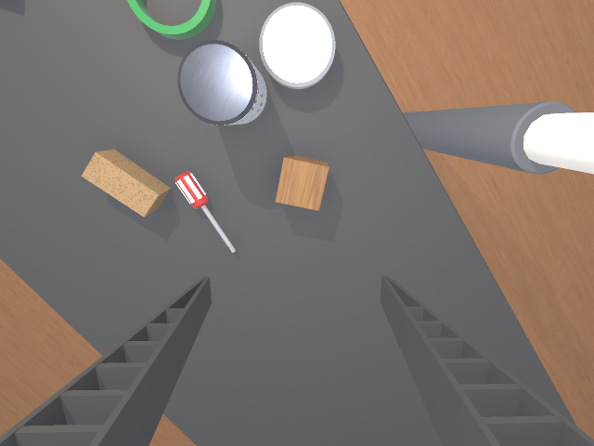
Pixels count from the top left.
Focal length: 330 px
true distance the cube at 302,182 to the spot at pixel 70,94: 12.0 in
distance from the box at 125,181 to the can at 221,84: 7.2 in
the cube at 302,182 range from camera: 15.5 in
